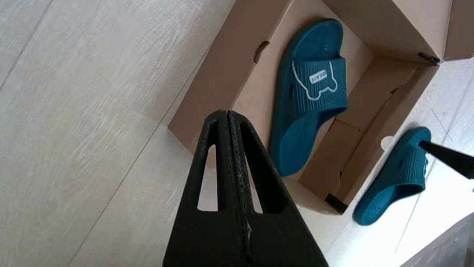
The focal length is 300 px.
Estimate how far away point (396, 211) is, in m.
0.822
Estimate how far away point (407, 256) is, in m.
0.954
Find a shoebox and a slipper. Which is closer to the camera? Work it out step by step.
Shoebox: pixel (403, 11), depth ≈ 43.6 cm
Slipper: pixel (310, 101), depth ≈ 48.4 cm
Depths: 43.6 < 48.4
Closer: shoebox
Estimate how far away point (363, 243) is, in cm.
81.1
